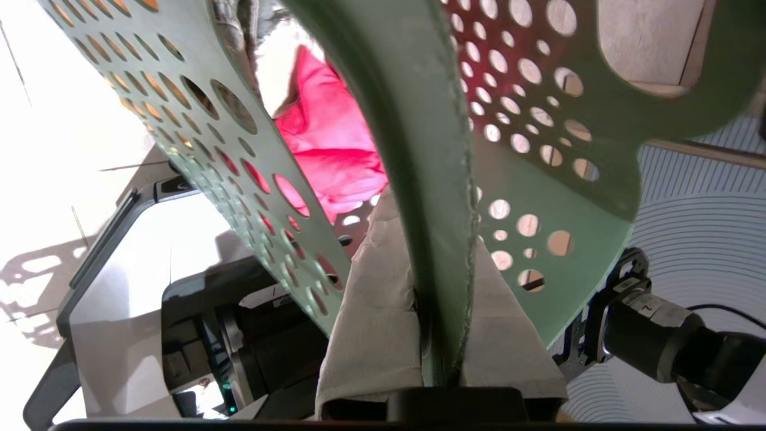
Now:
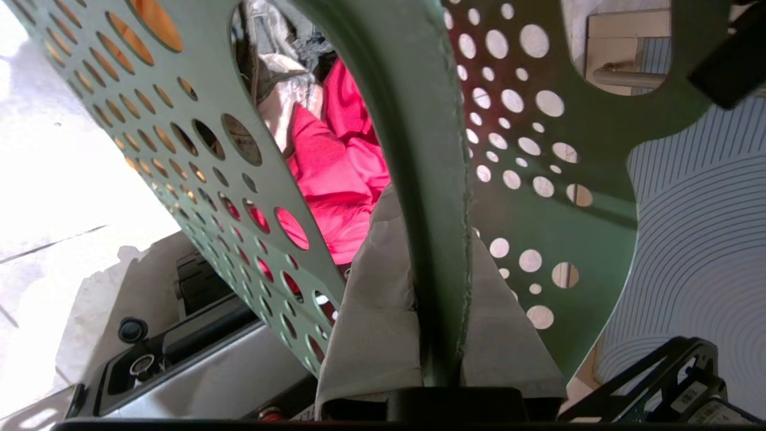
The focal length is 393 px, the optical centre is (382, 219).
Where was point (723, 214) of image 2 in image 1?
[663, 260]
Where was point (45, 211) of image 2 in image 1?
[147, 140]
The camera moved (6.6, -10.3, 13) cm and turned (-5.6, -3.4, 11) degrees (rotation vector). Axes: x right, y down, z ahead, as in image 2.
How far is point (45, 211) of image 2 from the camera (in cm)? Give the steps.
Match in image 1: (147, 140)
Lens distortion: small
Corrected for the turn = (147, 140) rotated by (5.6, 3.4, -11) degrees = (159, 147)
Disparity in x = 159 - 45 = 114 px
Pixels from centre = 159 - 382 = -223 px
Depth = (focal length × move right - pixels from centre × move ahead) / disparity = (393 × 6.6 - (-223) × 13) / 114 = (2593.8 - (-2899)) / 114 = 5492.8 / 114 = 48.2 cm
